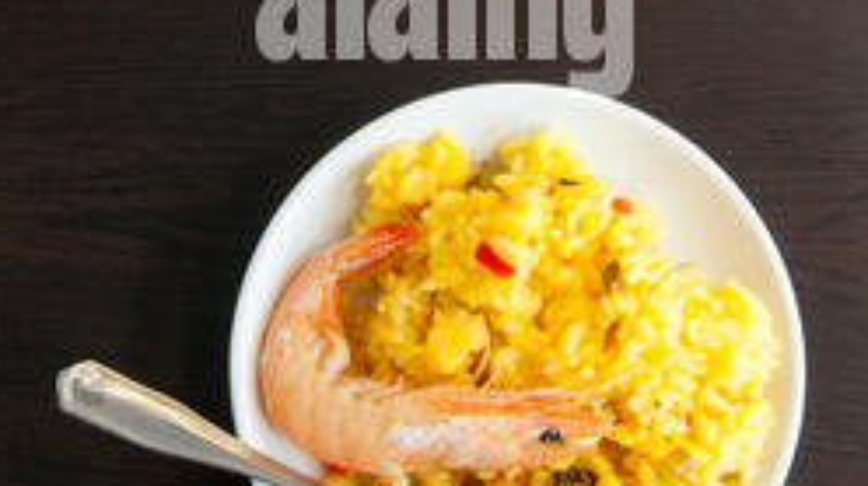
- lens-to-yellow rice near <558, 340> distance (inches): 29.1
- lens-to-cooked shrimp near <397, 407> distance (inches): 28.6
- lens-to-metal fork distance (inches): 28.1
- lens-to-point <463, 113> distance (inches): 30.1
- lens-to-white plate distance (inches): 30.2
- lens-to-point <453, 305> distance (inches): 29.1
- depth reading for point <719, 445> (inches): 28.9
